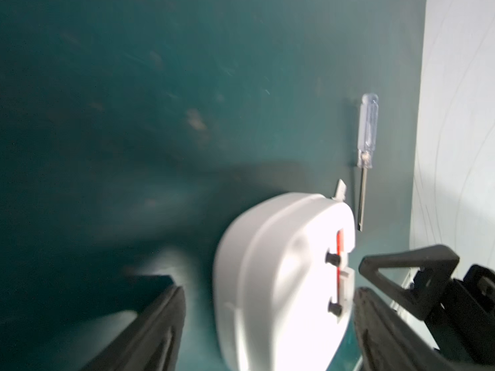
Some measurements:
The left/right gap between the gripper fingers and the red-orange battery near (339, 252) measures 45 millimetres to the right.
Seen from the camera, the red-orange battery near (339, 252) lies at a depth of 146 millimetres.
